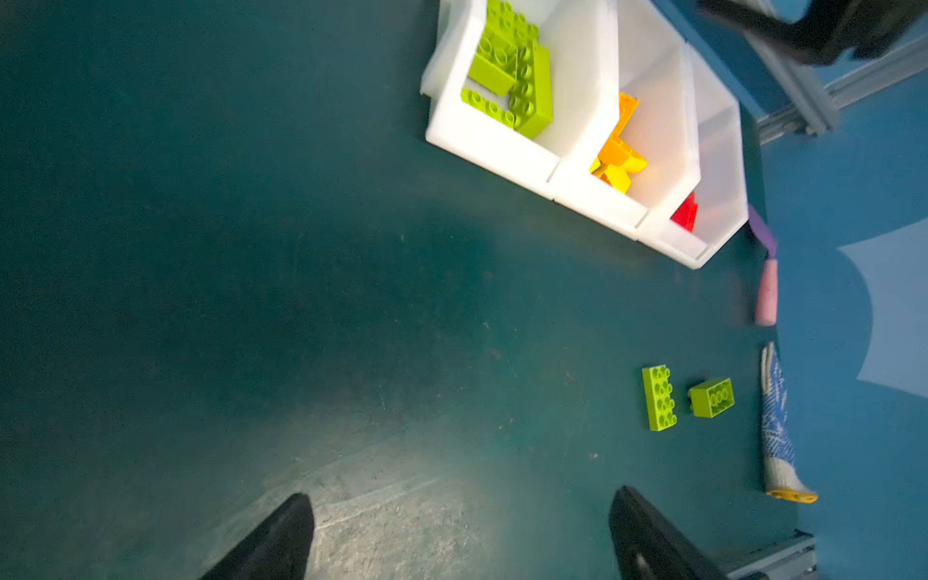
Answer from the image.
Which of the green brick located at (x=529, y=99) or the green lego located at (x=659, y=389) leaves more empty space between itself and the top of the image?

the green lego

If I nudge the green lego located at (x=659, y=389) horizontally to increase its separation from the gripper, does it move right or left?

right

Sweeping your gaze up the frame from its lower edge, which would you notice first, the green lego located at (x=659, y=389) or the green brick located at (x=529, y=99)?

the green lego

Would nudging the green lego located at (x=659, y=389) a little to the right in the camera's view make the gap between the green lego located at (x=659, y=389) and the gripper smaller or larger?

larger

